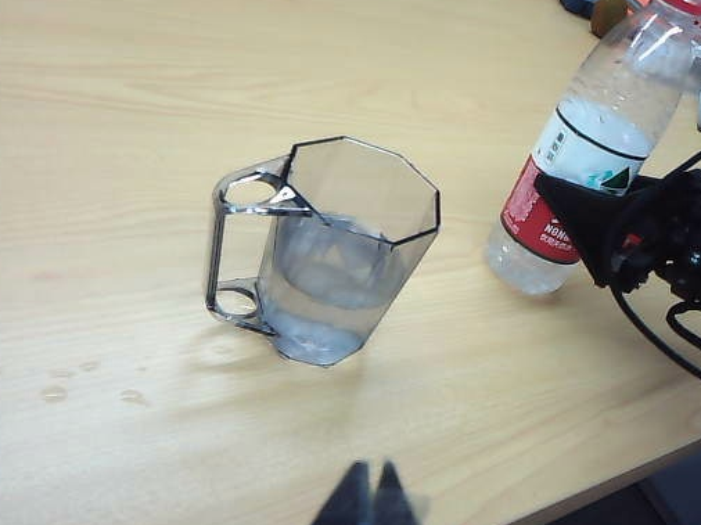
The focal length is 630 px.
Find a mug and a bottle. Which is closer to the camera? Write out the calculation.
Mug: at (353, 212), depth ~ 34.4 cm
Bottle: at (614, 110), depth ~ 38.2 cm
Depths: 34.4 < 38.2
Closer: mug
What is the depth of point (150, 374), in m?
0.30
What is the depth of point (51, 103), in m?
0.42
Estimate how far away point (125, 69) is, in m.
0.49
